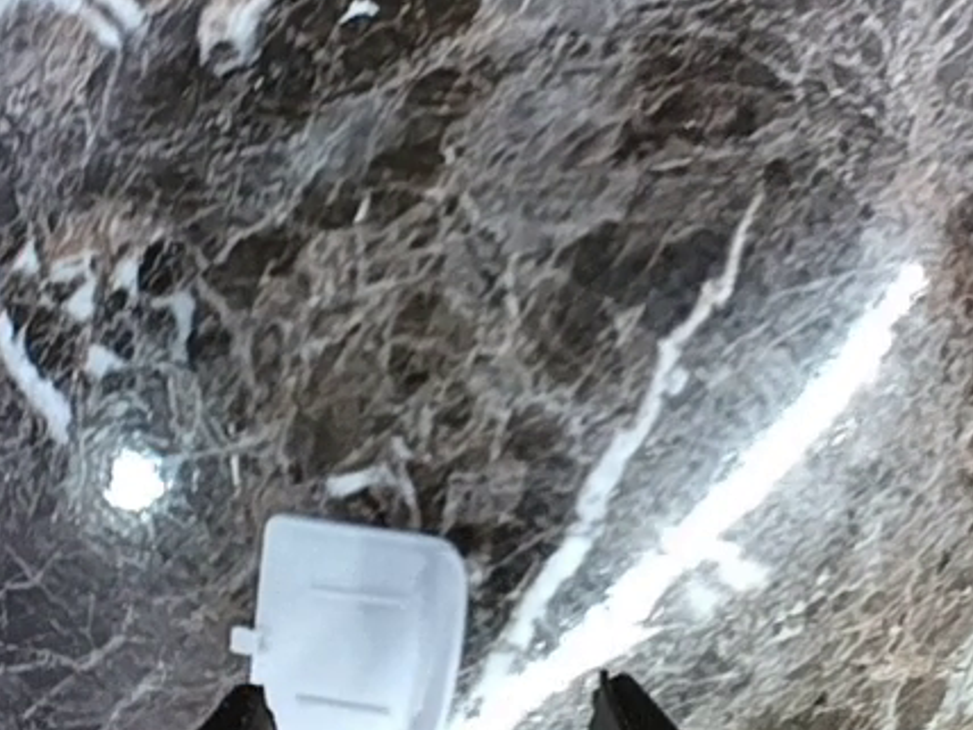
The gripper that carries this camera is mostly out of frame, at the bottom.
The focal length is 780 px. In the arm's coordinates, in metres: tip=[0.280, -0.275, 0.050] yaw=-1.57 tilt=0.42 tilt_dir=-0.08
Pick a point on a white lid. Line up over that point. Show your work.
White lid: pixel (353, 646)
Where the gripper would land: (427, 612)
Gap right in the picture ≈ -0.013 m
Gap up in the picture ≈ -0.007 m
Picture right, in the arm's axes = (cos(yaw), sin(yaw)) = (cos(-1.57), sin(-1.57)) = (0.001, -1.000)
Picture up, in the arm's axes = (-sin(yaw), cos(yaw)) = (1.000, 0.001)
Move = gap right × picture right + gap up × picture up = -0.013 × (0.001, -1.000) + (-0.007) × (1.000, 0.001) = (-0.007, 0.013) m
Target = tip + move = (0.280, -0.275) + (-0.007, 0.013) = (0.273, -0.262) m
Distance to move = √((-0.007)² + 0.013²) = 0.015 m
Already lined up (within 0.02 m)? 0.015 < 0.02, so yes
